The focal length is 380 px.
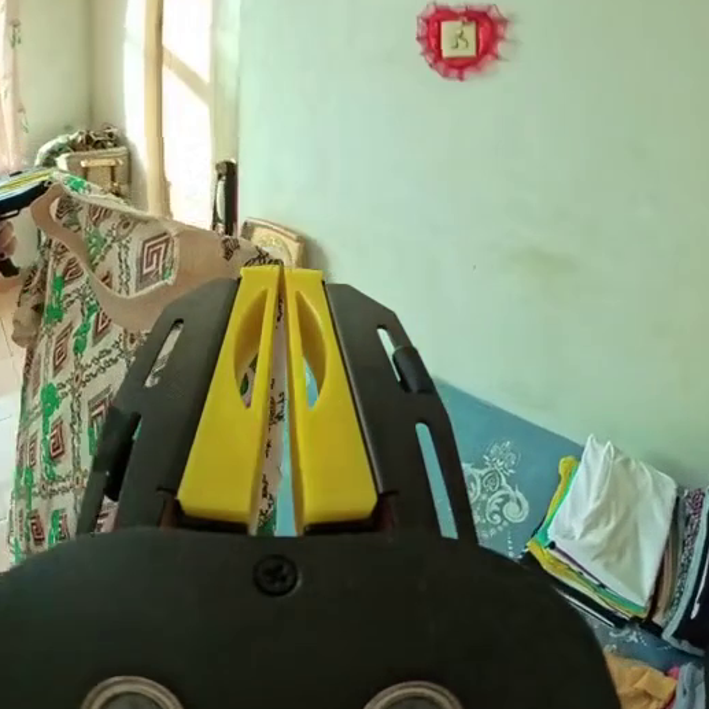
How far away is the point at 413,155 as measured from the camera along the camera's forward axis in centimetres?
122.5

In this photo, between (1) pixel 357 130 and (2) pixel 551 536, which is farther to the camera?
(1) pixel 357 130

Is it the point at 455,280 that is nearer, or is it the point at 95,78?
the point at 455,280

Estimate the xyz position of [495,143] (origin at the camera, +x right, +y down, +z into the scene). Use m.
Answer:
(0.474, -0.634, 1.060)

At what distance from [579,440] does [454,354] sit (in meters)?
0.569

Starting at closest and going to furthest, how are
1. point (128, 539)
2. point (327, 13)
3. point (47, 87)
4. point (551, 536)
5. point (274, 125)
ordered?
point (128, 539), point (551, 536), point (327, 13), point (274, 125), point (47, 87)

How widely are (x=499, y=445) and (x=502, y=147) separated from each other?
0.952 meters

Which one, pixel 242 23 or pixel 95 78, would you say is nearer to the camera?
pixel 242 23

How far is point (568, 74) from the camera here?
0.845 m

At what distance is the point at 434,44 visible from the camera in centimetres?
99.1

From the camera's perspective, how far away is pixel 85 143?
6.865 feet

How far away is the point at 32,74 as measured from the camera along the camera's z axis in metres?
1.863

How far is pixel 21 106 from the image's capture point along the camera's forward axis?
1.937 meters

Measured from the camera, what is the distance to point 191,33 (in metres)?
1.611

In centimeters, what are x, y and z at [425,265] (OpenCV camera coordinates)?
(26.9, -31.9, 138.6)

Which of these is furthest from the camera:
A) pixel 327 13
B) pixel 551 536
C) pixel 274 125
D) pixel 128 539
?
pixel 274 125

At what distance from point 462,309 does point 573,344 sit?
1.342 ft

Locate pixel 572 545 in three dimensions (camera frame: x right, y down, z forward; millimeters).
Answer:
(523, 459, 796)

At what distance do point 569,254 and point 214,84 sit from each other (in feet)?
6.423

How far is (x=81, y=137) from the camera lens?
6.755 ft

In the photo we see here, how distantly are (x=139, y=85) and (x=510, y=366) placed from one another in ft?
9.455

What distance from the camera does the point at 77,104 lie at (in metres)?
2.340

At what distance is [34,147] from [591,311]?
4076 mm
